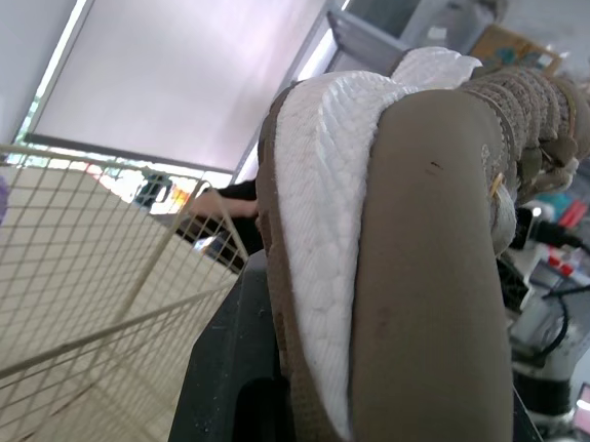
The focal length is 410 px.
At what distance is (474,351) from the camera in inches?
2.41

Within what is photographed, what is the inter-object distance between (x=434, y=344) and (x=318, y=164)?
1.32 inches

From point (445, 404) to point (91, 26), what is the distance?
109.2cm

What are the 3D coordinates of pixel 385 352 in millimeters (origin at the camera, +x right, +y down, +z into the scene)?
(14, 20, 63)

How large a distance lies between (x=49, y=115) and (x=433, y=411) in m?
1.11

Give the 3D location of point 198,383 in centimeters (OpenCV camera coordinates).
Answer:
(-1.5, 2.5, 6.2)

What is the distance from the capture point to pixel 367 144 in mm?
74

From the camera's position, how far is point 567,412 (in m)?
0.38

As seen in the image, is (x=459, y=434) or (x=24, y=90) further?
(x=24, y=90)

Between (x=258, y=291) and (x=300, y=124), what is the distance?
0.099 ft

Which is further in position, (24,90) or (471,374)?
(24,90)

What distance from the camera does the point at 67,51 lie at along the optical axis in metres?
0.90

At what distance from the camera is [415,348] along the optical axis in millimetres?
62

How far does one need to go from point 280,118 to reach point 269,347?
0.04m

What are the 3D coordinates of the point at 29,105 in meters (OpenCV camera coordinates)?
(-0.592, -0.258, 0.887)

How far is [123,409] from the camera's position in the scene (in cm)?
34.5

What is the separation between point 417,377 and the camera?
0.06 m

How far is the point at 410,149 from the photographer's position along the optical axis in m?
0.07

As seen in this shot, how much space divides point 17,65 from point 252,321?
100.3cm

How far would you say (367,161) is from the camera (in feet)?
0.24
